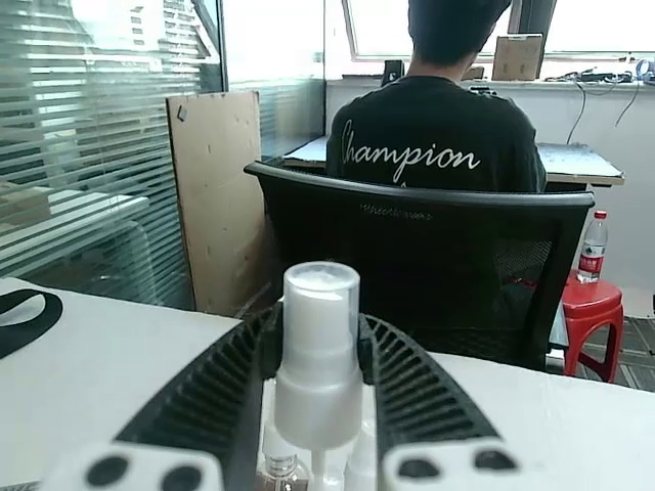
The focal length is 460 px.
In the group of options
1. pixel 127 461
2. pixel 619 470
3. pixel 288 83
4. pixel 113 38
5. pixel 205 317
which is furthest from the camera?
pixel 288 83

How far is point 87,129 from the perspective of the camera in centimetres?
94.2

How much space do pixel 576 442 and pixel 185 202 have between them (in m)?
0.996

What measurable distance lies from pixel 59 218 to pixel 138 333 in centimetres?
46.7

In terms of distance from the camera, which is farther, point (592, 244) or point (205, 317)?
point (592, 244)

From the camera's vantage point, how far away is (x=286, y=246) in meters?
0.765

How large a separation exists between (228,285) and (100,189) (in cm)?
50.9

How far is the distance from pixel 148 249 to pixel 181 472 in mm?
1165

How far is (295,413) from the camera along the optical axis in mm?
132

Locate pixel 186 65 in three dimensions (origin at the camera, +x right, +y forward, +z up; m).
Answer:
(-0.380, 1.172, 0.456)

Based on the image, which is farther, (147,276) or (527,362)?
(147,276)

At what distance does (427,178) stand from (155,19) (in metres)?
0.744

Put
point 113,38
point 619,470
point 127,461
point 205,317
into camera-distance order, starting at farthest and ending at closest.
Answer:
point 113,38 → point 205,317 → point 619,470 → point 127,461

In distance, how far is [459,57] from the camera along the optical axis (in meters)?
0.836

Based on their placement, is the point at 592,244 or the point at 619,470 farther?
the point at 592,244

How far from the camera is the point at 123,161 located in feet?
3.400

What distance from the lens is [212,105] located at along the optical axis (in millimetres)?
1194

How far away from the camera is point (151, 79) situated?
1.073m

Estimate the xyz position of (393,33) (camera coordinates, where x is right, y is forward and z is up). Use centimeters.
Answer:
(23.1, 190.1, 87.4)

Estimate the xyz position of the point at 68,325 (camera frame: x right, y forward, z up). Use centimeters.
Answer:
(-35.0, 60.3, -10.4)

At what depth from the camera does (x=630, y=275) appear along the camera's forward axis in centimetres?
191.0

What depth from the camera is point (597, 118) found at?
174.0 cm

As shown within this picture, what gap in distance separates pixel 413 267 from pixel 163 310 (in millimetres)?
359
